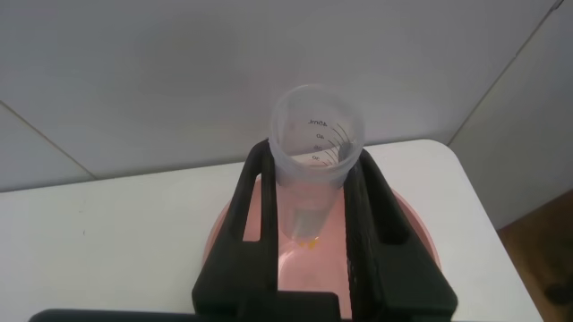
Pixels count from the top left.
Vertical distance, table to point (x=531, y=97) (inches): 2.0
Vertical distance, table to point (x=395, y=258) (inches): 7.3
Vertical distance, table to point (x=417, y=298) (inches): 7.5
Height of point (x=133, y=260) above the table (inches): 0.0
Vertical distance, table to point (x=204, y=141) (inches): 1.5
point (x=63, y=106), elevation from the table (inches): 4.1
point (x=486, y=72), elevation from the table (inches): 3.6
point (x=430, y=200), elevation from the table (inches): 0.0
